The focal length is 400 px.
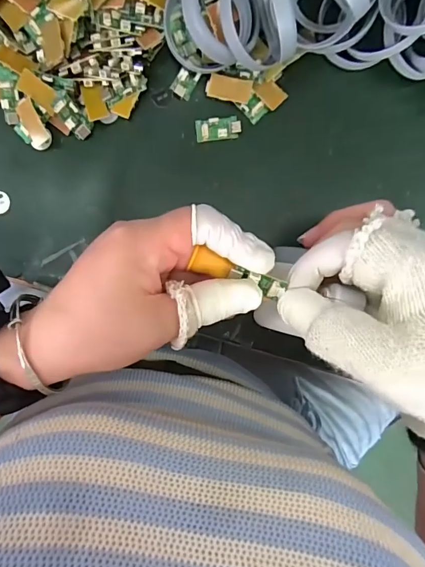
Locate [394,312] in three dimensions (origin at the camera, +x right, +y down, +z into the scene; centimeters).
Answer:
(8.7, 1.5, 20.6)

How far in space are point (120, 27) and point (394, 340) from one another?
0.894 feet

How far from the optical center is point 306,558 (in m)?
0.18

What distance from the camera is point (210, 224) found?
206mm

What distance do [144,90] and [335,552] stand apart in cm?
30.5

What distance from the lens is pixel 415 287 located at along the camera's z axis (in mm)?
200

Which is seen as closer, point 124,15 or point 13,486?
point 13,486

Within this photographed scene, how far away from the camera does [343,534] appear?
0.19m

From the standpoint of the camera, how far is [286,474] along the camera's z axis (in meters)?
0.21

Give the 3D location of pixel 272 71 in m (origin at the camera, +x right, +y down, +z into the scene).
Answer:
(0.041, -0.152, 0.315)

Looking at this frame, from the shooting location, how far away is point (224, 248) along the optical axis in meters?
0.21

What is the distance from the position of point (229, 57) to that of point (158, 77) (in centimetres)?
5.3

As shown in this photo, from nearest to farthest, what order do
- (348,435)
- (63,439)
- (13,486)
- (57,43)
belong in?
(13,486) → (63,439) → (57,43) → (348,435)

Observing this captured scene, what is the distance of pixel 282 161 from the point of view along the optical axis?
0.33 m

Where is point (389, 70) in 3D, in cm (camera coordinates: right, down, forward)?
(12.4, -15.1, 32.2)

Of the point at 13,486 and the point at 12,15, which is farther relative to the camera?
the point at 12,15

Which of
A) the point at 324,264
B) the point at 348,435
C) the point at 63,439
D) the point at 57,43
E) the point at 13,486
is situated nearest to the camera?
the point at 13,486

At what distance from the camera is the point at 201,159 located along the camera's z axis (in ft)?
1.04

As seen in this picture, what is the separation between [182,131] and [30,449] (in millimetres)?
240

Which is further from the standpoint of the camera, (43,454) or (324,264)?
(324,264)

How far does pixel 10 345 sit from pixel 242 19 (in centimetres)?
27.1

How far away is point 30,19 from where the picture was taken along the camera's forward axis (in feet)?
0.97

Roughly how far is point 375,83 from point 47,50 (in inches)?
9.40
